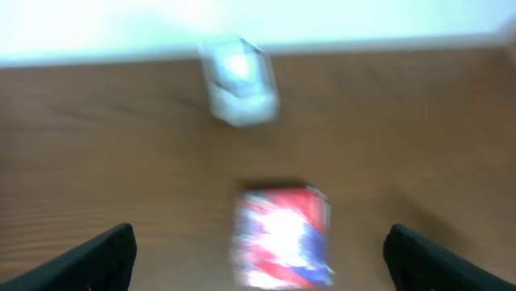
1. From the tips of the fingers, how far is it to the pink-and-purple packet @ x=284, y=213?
The fingertips are 28.9 centimetres from the pink-and-purple packet @ x=284, y=213.
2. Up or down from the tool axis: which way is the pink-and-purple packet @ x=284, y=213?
In the gripper frame, the vertical direction toward the pink-and-purple packet @ x=284, y=213 is down.
